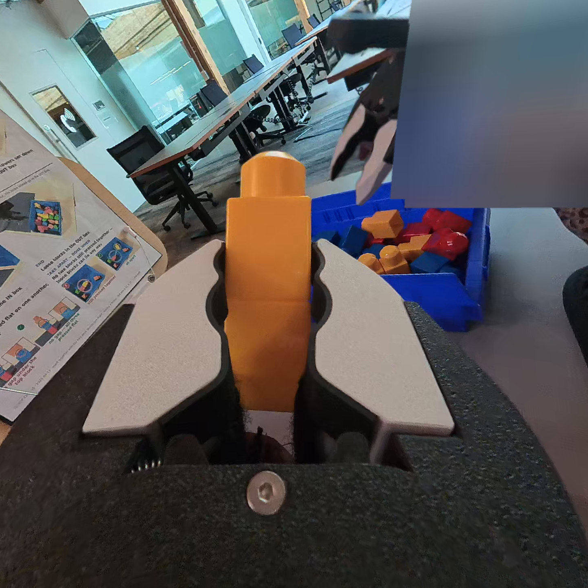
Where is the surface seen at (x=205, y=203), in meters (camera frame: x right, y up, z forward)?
(-1.048, 1.076, 3.601)

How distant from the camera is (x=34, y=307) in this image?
0.371 metres

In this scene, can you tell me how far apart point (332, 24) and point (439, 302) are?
0.286 meters

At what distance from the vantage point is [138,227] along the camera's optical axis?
499 mm

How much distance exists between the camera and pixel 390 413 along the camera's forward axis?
0.226 feet

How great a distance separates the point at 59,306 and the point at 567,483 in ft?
1.725

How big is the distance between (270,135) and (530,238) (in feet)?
13.147

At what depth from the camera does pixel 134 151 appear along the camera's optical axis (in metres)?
2.786

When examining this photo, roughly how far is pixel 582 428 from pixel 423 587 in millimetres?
330

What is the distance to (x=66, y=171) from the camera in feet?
1.411

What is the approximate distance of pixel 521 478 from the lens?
0.061 m

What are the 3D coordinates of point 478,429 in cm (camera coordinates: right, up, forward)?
(3.4, -2.5, 6.8)

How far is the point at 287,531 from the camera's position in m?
0.049

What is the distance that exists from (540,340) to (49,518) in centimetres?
41.0

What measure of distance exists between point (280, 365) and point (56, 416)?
0.072 meters

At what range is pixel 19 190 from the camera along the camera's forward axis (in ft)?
1.253

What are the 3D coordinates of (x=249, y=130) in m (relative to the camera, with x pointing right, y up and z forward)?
(-0.541, 1.930, 3.601)

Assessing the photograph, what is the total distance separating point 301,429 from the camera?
22.5 cm
